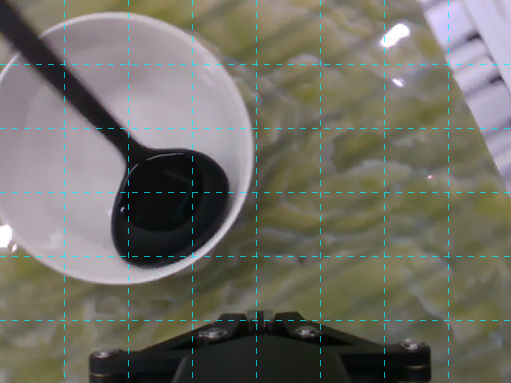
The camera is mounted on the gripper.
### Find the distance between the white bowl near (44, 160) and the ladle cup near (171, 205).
10.3 cm

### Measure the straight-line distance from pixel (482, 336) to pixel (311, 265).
16.8 cm

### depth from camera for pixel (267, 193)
41.4 cm

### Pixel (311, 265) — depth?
42.2 cm

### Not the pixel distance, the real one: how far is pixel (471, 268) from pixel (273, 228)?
17.9 cm

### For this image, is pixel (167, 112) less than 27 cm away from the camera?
No

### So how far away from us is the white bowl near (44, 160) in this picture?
37.3 cm

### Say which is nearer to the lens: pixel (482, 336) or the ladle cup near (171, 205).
The ladle cup near (171, 205)

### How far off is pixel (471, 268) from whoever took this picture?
42.3 cm

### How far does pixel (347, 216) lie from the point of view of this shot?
41.7 cm

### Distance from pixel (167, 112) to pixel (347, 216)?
17.6 cm

